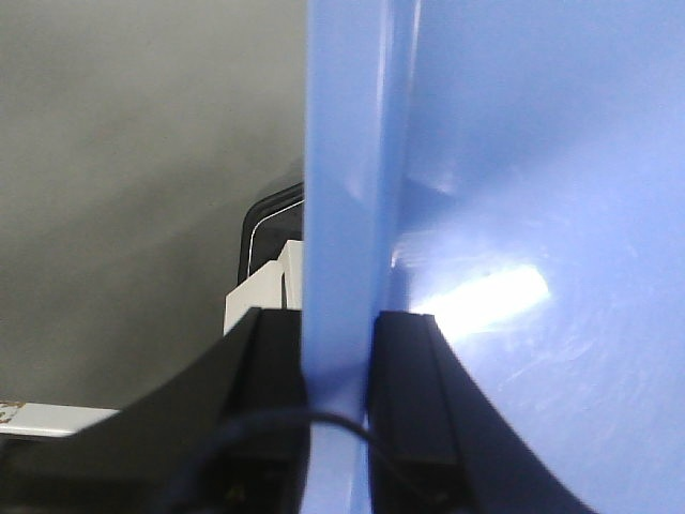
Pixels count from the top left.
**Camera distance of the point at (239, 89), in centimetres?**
about 99.6 centimetres

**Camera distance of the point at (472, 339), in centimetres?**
about 15.2 centimetres

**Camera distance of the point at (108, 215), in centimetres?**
about 99.2 centimetres

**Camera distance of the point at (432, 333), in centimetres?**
about 10.3 centimetres

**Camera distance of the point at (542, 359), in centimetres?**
about 15.3 centimetres

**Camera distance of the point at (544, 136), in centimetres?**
about 13.3 centimetres

